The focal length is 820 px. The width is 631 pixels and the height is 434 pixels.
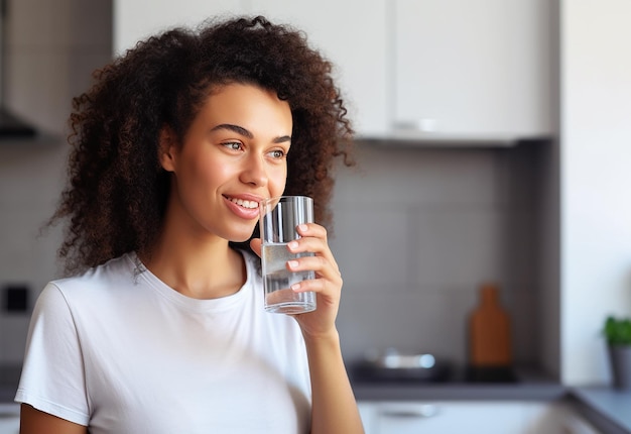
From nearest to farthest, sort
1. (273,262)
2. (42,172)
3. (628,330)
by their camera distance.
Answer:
1. (273,262)
2. (628,330)
3. (42,172)

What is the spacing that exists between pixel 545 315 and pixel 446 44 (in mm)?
995

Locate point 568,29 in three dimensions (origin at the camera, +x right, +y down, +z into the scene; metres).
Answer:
(0.80, -0.59, 2.60)

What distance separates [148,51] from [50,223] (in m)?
0.36

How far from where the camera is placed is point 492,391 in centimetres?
248

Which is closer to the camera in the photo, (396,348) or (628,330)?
(628,330)

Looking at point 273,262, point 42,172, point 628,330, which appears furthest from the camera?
point 42,172

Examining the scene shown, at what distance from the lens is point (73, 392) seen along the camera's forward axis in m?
1.21

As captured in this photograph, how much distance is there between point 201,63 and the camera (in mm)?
1283

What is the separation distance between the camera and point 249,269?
4.66 feet

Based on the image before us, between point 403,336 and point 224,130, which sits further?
point 403,336

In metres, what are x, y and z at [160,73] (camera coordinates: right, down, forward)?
(-0.25, -0.23, 1.34)

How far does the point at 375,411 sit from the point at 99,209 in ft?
4.56

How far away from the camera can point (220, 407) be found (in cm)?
123

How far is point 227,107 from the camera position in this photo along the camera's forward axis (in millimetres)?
1248

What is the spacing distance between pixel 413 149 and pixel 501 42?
52 centimetres

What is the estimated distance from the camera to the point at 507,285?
3.02m

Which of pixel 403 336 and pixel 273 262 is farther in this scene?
pixel 403 336

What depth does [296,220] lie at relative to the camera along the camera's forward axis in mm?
1145

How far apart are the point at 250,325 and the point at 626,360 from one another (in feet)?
5.10

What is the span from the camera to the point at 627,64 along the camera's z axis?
102 inches

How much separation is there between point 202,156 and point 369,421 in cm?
148

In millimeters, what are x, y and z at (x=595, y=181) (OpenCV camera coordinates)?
(888, -114, 2602)
